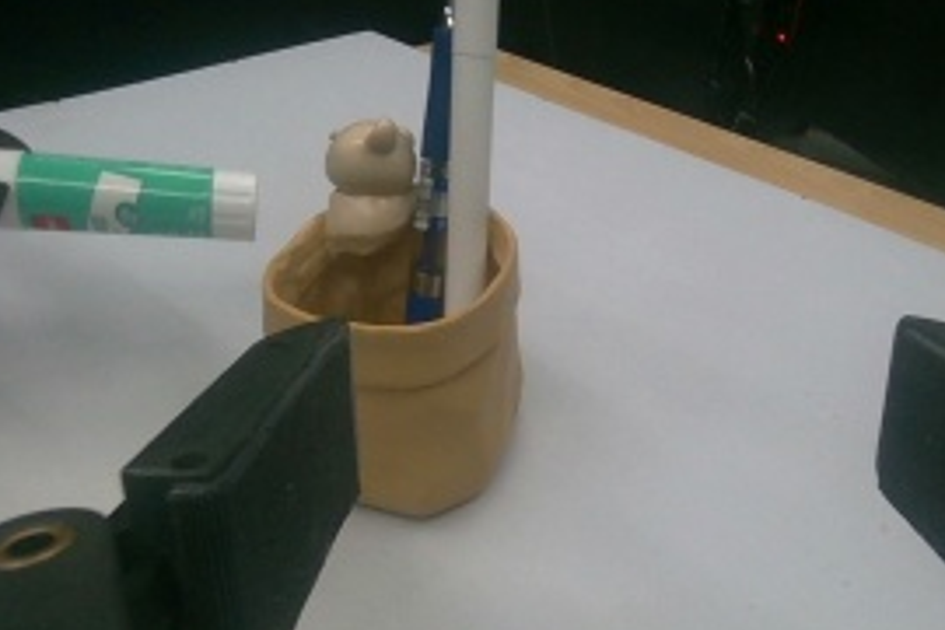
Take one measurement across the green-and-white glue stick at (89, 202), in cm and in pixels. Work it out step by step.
Real size ≈ 2.3 cm
Edge pixels: (87, 230), (93, 160)
Size in the image = sqrt((93 - 87)^2 + (230 - 160)^2) = 70 px
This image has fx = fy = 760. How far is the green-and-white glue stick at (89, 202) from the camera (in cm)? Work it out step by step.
Depth = focal length * real size / size in the image = 760 * 2.3 / 70 = 25.0 cm
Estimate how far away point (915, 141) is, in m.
1.735
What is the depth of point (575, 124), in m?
0.505
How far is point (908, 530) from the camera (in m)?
0.244
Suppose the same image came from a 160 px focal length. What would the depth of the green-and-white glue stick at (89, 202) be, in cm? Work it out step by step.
Depth = focal length * real size / size in the image = 160 * 2.3 / 70 = 5.3 cm
